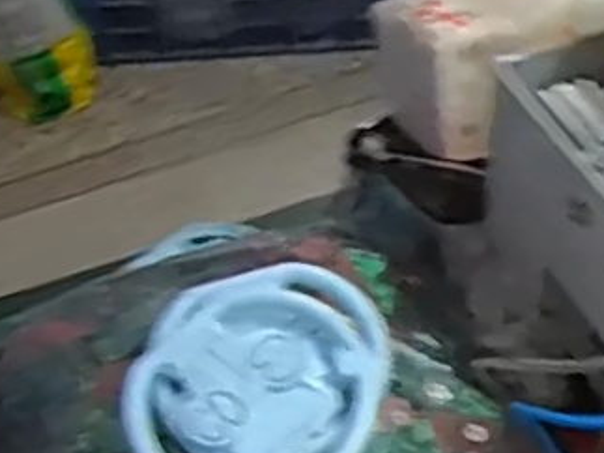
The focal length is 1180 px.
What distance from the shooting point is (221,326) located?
516 mm

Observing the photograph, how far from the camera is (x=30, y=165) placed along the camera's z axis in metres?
1.926

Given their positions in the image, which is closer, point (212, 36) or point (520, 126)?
point (520, 126)

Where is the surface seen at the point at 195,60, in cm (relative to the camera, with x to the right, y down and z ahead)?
(-18.5, -28.7, 204.5)

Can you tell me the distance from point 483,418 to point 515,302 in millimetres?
118

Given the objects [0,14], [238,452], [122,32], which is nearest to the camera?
[238,452]

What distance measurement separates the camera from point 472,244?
2.116 ft

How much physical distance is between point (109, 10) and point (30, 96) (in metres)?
0.198

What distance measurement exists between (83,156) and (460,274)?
1.356 m

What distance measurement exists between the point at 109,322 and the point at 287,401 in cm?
11.7

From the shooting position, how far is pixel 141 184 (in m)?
1.824

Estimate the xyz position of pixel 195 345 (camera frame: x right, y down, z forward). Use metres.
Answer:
(-0.046, 0.051, 0.513)

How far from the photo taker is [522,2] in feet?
2.040

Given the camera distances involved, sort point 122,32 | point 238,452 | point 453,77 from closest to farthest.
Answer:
point 238,452, point 453,77, point 122,32

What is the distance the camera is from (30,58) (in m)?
1.878

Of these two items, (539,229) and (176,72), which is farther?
(176,72)

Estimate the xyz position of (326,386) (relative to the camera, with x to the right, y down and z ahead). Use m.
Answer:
(0.010, 0.068, 0.506)

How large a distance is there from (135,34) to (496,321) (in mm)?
1476

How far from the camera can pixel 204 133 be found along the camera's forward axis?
77.51 inches

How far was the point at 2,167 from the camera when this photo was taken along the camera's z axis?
1929 millimetres

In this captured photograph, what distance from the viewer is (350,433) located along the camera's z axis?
1.614 feet

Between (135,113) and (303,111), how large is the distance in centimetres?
28.4
